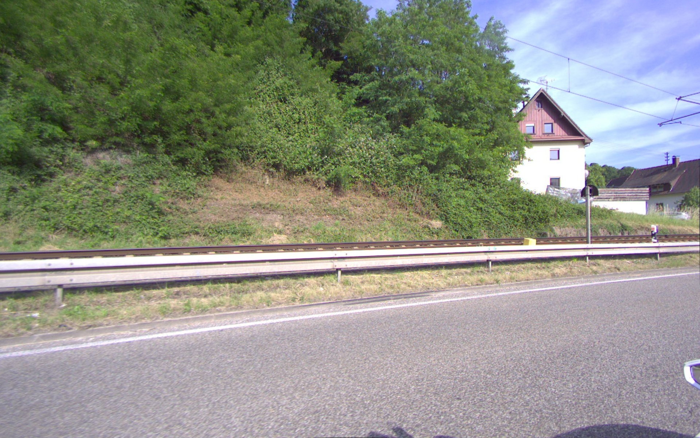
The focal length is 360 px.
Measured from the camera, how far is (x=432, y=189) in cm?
1907

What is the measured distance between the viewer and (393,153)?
1993 cm

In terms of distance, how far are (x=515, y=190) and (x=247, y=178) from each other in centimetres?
1510

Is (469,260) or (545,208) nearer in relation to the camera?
(469,260)

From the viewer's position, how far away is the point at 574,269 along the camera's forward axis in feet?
30.8

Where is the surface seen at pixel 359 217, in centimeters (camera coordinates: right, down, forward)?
(30, -18, 1643)

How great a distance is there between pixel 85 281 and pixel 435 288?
224 inches

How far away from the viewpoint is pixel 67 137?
487 inches

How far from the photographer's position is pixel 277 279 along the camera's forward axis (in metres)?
6.03

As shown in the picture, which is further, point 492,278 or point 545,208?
point 545,208

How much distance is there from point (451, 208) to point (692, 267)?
9222mm

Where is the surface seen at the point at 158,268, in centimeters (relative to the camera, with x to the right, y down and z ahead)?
(-274, 63, 506)

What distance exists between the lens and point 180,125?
14166mm

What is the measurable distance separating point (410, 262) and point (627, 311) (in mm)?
3814

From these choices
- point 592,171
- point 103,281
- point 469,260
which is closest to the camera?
point 103,281

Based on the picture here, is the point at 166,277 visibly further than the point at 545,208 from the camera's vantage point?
No

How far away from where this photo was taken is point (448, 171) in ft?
68.7

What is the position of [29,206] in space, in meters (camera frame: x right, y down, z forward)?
(-9.53, -0.45, 10.58)

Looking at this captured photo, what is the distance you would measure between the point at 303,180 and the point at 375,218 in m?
4.58

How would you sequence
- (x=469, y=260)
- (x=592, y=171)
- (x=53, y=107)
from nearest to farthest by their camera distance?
(x=469, y=260)
(x=53, y=107)
(x=592, y=171)

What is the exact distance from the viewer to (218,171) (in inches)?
631

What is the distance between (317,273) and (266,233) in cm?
753

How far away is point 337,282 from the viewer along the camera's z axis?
6341mm
